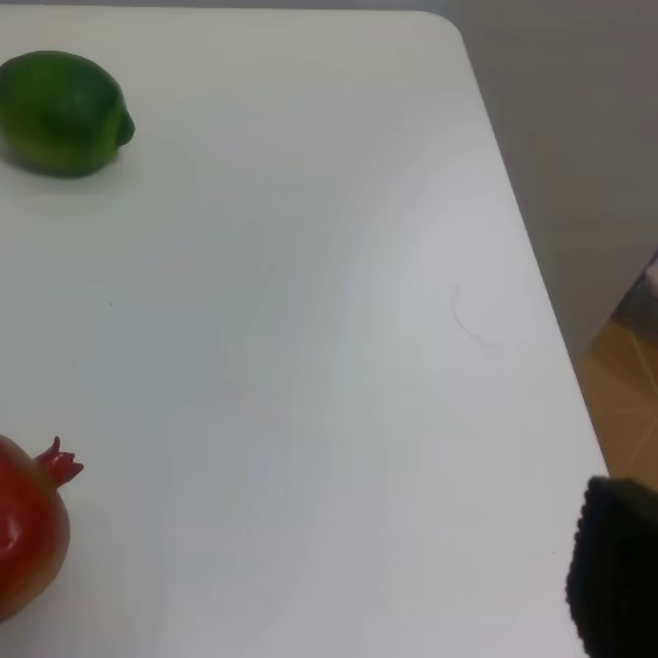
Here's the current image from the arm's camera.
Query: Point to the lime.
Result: (59, 114)
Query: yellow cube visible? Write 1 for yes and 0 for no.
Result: 0
